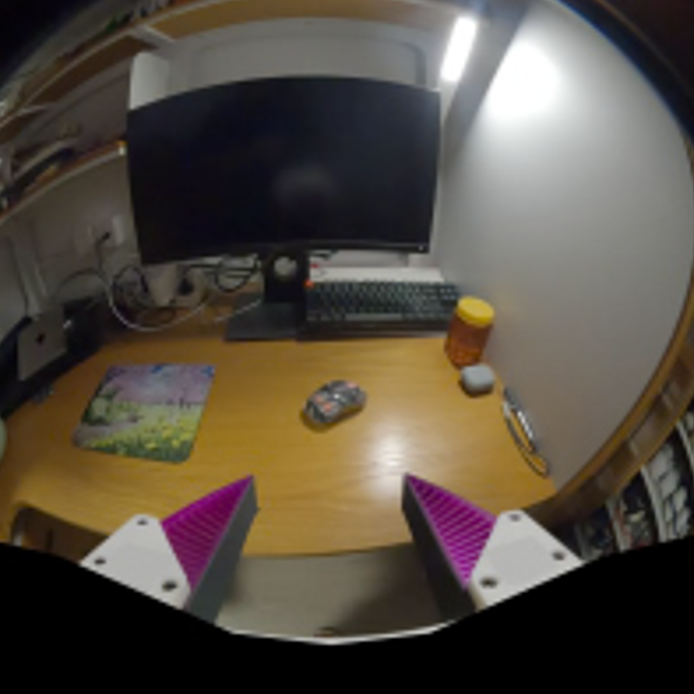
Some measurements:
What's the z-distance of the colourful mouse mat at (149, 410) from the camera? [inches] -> around 17.5 inches
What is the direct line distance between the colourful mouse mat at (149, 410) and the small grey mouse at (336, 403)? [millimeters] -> around 324 millimeters
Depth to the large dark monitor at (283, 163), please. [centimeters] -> around 43.7 centimeters
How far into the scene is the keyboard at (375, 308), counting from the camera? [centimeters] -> around 62.9 centimeters
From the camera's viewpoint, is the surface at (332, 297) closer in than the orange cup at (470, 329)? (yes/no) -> no
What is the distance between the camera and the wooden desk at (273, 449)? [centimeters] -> around 41.9 centimeters
